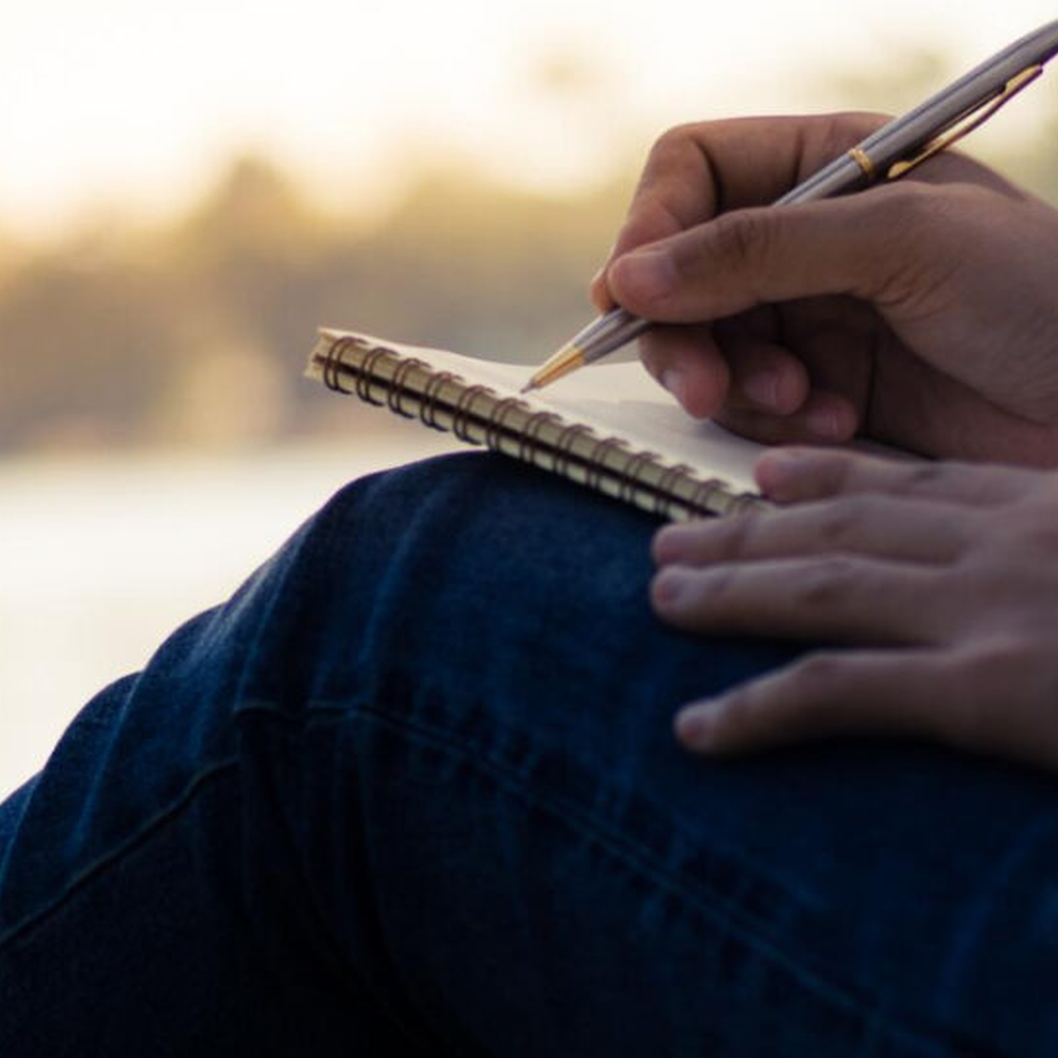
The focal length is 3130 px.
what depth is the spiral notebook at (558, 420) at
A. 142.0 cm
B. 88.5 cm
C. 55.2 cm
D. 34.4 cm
C
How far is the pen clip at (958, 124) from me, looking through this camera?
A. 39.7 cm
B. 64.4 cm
B
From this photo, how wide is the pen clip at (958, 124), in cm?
0.4 cm
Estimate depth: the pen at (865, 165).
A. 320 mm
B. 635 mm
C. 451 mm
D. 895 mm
B
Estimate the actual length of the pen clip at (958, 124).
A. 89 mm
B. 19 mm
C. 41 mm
C
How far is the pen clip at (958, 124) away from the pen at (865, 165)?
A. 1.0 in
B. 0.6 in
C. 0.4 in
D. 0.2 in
A
